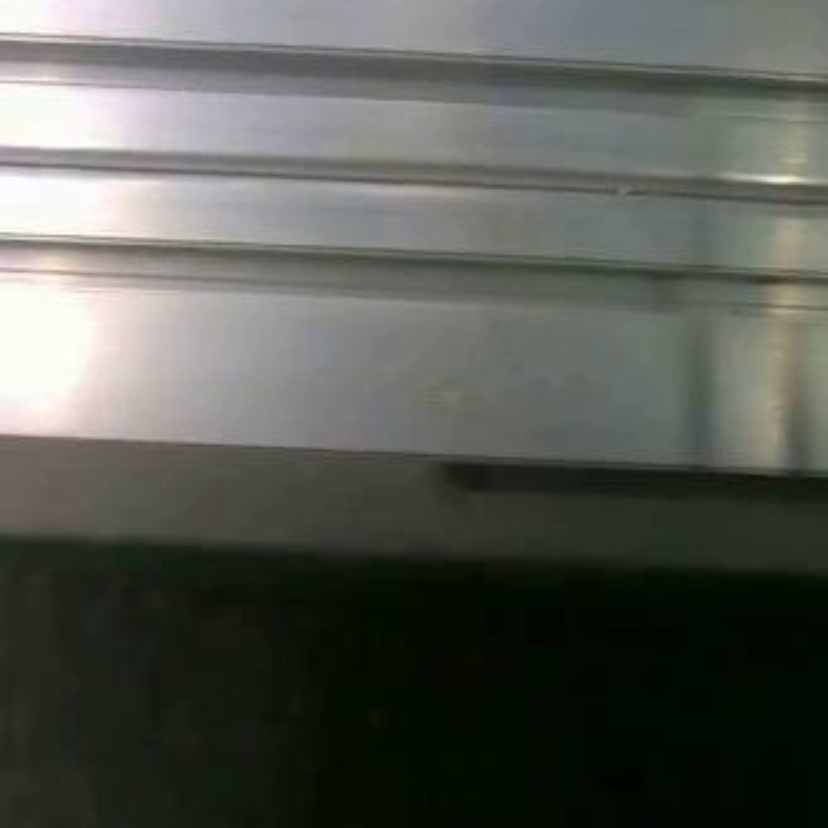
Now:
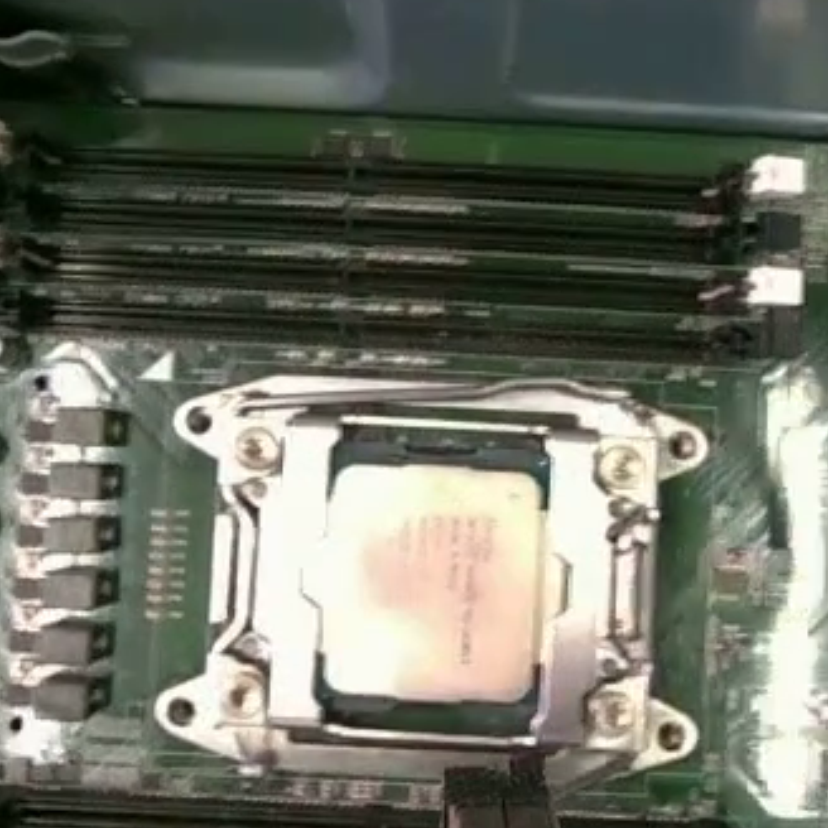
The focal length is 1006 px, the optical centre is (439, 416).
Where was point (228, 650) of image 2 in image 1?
out of view
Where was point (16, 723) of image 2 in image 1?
out of view
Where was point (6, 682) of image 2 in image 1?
out of view
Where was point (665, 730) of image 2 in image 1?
out of view
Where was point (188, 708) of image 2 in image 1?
out of view
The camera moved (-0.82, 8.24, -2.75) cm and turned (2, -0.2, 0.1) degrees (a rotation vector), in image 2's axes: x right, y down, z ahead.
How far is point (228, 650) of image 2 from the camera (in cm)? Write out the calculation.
In image 1: out of view, so can't triangulate
Depth by eye ~ 18.8 cm
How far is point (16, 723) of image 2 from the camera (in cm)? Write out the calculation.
In image 1: out of view, so can't triangulate
Depth by eye ~ 19.1 cm
